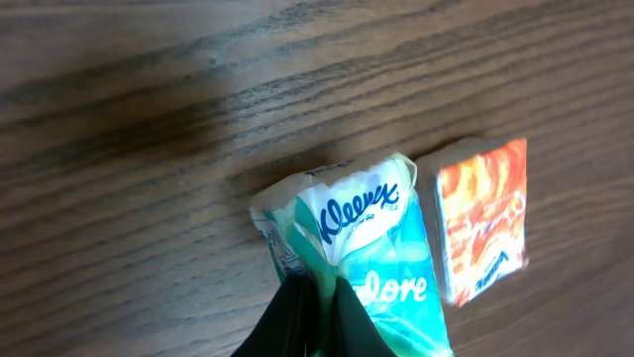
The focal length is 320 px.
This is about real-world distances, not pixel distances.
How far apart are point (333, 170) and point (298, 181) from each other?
1.1 centimetres

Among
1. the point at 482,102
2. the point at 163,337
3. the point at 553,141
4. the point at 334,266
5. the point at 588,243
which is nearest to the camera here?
the point at 334,266

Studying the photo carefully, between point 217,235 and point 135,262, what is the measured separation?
0.108 feet

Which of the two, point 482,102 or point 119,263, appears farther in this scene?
point 482,102

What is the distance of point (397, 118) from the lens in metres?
0.154

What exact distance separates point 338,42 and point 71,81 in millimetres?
99

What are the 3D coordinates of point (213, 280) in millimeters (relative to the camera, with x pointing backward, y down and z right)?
(-141, 44, -46)

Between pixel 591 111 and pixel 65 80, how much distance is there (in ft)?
0.903

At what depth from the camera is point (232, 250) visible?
141 mm

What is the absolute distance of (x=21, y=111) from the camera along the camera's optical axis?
104mm

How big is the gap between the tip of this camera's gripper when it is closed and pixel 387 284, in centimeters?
2.2

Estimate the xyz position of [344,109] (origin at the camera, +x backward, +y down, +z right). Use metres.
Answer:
(-0.143, -0.031, 0.011)

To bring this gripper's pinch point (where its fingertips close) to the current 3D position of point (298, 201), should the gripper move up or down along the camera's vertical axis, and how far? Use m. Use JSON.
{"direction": "up", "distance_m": 0.028}

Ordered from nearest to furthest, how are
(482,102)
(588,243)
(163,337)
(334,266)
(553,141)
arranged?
(334,266) < (163,337) < (482,102) < (553,141) < (588,243)

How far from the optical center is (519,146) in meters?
0.150

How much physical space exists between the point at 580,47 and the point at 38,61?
0.259m

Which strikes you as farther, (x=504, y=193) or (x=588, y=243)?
(x=588, y=243)

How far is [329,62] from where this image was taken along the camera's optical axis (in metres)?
0.136

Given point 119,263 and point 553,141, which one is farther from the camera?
point 553,141

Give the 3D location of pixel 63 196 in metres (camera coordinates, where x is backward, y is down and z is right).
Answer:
(-0.114, 0.006, -0.091)

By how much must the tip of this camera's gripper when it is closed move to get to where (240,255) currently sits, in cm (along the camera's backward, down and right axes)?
(-4.7, 0.0, -3.4)

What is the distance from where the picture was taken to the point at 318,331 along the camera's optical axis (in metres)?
0.083

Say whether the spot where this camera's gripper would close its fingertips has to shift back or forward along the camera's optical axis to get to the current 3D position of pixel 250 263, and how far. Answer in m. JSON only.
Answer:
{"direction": "forward", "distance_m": 0.050}

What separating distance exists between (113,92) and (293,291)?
0.304 ft

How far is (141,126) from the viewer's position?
0.117 metres

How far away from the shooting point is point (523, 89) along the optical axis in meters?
0.178

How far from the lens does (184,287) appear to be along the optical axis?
137mm
